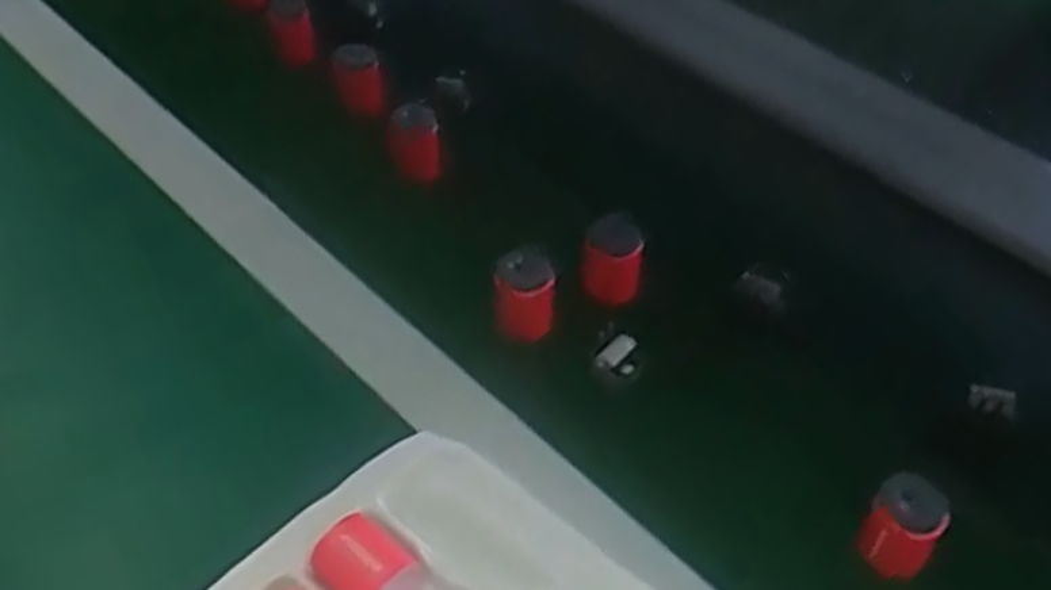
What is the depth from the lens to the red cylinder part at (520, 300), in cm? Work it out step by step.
Edge pixels: (524, 246), (524, 341)
Actual size across the view ≈ 5.0 cm
Apparent size = 341 − 246 = 95 px
Focal length ≈ 1040 px
Distance from the camera = focal length × actual size / apparent size = 1040 × 5.0 / 95 = 54.7 cm
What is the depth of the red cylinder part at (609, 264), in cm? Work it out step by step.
Edge pixels: (618, 212), (606, 304)
Actual size across the view ≈ 5.1 cm
Apparent size = √((618 − 606)² + (304 − 212)²) = 93 px
Distance from the camera = focal length × actual size / apparent size = 1040 × 5.1 / 93 = 57.0 cm
